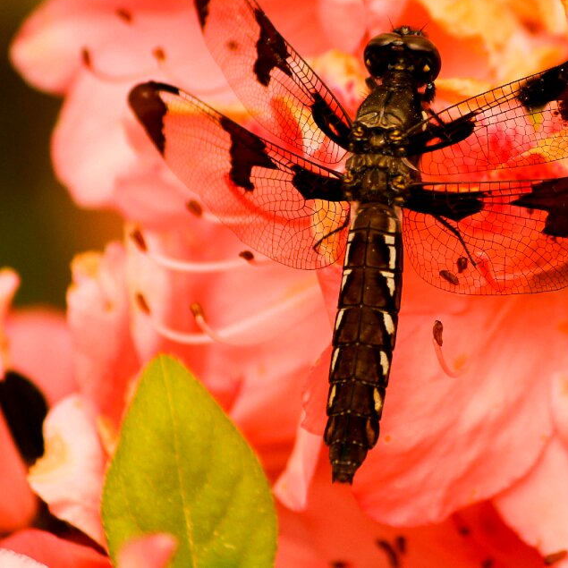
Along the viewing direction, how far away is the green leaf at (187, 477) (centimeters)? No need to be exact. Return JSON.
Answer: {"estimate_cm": 15}
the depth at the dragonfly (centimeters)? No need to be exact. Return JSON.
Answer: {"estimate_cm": 19}
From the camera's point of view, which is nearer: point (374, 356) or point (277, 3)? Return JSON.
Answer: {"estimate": "point (374, 356)"}
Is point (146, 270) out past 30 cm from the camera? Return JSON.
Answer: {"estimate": false}
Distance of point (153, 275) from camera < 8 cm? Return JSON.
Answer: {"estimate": false}
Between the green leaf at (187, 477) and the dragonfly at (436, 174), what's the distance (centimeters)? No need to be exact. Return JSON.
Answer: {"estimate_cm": 5}
